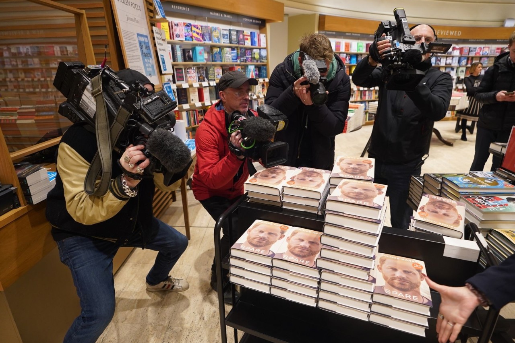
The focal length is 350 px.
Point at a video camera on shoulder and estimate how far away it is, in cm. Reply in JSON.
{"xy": [402, 53], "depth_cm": 176.0}
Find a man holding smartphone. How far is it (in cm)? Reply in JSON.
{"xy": [507, 96], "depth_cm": 310.4}
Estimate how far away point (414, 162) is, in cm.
231.8
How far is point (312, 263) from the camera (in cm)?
139.2
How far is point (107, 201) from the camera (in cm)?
156.0
